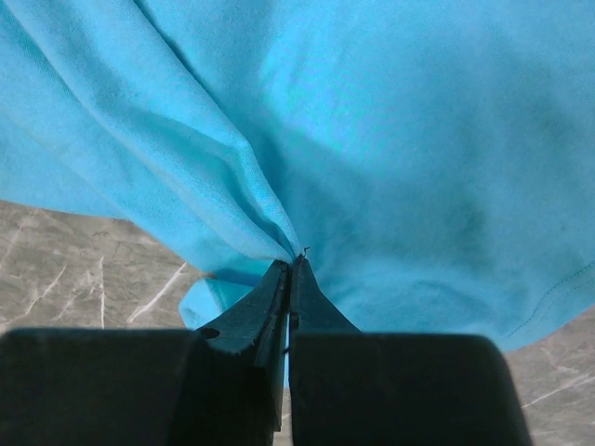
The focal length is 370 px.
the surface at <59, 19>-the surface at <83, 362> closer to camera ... surface at <83, 362>
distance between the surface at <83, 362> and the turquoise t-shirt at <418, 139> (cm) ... 16
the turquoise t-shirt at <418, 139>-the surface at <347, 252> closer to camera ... turquoise t-shirt at <418, 139>
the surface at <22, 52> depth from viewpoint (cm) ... 15
